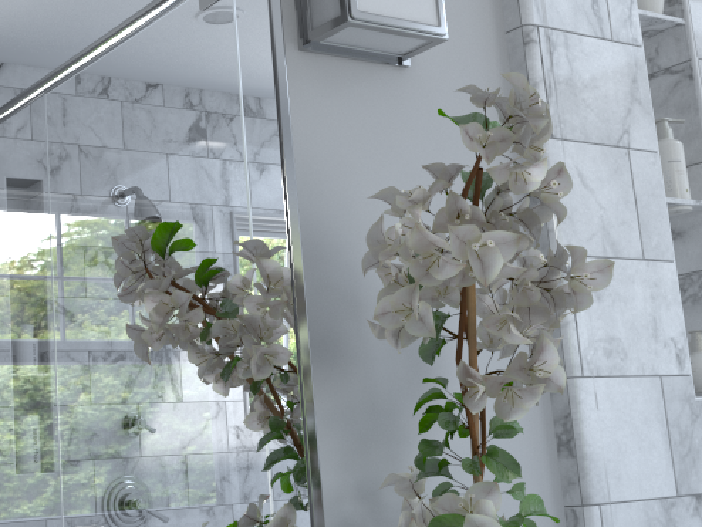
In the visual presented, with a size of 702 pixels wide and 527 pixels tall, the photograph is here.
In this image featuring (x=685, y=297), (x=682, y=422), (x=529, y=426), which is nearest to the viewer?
(x=529, y=426)

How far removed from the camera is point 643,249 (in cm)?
496

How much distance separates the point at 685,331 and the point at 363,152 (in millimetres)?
3415

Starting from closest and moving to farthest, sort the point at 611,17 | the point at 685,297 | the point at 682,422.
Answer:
the point at 682,422, the point at 685,297, the point at 611,17

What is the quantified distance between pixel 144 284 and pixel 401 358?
0.38 meters

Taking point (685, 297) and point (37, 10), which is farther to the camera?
point (685, 297)

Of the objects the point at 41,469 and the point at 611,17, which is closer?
the point at 41,469

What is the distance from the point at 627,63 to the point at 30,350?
14.6 feet

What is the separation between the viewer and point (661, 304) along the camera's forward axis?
4.82 meters

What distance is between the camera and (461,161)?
1.68m

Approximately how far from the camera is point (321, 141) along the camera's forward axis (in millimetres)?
1533

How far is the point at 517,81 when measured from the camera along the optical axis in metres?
1.17

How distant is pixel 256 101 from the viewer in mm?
1447

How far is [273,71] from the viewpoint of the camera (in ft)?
4.83

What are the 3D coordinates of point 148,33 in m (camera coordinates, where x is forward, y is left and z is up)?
(1.37, 0.22, 0.25)

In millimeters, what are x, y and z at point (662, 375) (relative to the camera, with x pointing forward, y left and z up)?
(4693, -1115, -401)

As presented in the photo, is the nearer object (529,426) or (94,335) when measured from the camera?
(94,335)

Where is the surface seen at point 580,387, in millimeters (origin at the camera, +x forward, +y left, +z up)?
(1679, -295, -159)

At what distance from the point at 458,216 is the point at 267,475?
36 cm

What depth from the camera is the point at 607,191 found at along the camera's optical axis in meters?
5.12

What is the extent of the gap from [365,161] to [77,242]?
1.44 feet

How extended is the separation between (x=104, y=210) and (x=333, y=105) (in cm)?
38

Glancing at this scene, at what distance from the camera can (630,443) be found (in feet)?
15.1
